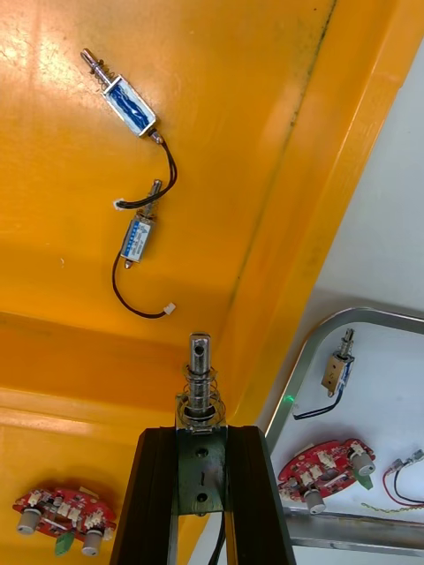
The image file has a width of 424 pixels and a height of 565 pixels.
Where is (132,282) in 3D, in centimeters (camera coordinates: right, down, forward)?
(-4.9, 0.6, 24.4)

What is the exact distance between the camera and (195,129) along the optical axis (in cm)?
20.8

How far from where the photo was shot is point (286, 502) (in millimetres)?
343

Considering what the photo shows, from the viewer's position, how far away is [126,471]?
12.41 inches

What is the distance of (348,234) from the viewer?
244 millimetres

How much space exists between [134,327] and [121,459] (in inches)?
5.44

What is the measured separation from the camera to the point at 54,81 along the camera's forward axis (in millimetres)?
193

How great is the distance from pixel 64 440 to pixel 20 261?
0.16 metres

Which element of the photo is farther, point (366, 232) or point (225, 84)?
point (366, 232)

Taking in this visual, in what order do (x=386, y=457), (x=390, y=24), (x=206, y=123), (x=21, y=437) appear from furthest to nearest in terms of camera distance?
(x=386, y=457), (x=21, y=437), (x=206, y=123), (x=390, y=24)

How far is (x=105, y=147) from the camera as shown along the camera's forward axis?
208 millimetres

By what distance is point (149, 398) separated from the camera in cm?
21.5

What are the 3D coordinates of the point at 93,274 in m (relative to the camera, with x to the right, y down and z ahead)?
(-0.076, 0.001, 0.239)

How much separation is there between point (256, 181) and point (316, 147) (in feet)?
0.17

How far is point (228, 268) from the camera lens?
0.24m

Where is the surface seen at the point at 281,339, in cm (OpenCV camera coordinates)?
(4.3, 3.6, 19.3)

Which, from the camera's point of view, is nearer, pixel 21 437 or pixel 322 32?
pixel 322 32

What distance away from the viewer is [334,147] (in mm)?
160

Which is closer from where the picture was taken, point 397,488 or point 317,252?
point 317,252

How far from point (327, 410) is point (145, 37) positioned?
299 mm

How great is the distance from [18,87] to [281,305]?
19.0 cm

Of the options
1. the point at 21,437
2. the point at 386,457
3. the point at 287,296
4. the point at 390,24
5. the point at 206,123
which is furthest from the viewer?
the point at 386,457
